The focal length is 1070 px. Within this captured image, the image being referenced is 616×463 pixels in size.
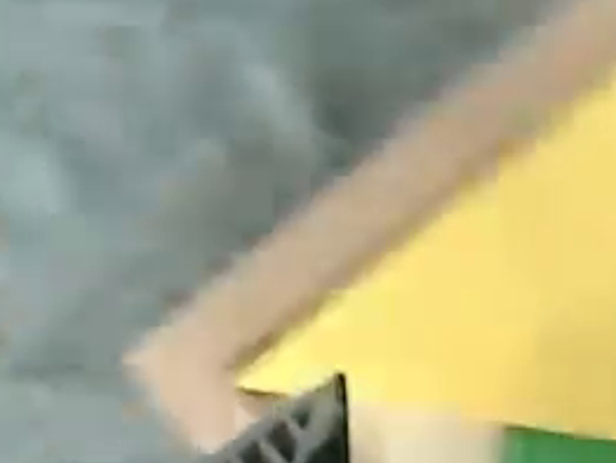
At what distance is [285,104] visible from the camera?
0.144 metres

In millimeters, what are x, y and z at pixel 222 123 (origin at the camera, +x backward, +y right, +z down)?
(-145, -11, -14)

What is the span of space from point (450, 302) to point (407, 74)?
3.1cm

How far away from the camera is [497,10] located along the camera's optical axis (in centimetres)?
13.9

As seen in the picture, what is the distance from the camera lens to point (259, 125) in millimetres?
144

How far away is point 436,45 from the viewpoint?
14.0 centimetres

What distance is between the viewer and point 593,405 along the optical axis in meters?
0.132

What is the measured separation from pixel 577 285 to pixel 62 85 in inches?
2.86

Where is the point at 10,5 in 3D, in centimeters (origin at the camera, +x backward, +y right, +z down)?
(-14.8, -3.9, -2.9)

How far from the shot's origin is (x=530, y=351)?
13.2 centimetres

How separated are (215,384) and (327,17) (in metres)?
0.050

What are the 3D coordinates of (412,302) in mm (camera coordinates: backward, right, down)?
(-134, 13, 9)

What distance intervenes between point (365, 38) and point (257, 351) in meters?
0.043

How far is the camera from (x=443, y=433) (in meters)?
0.140

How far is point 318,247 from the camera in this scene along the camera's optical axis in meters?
0.137

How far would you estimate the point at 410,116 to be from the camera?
0.141 meters

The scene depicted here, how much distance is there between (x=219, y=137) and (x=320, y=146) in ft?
0.044

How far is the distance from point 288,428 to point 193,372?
0.030m
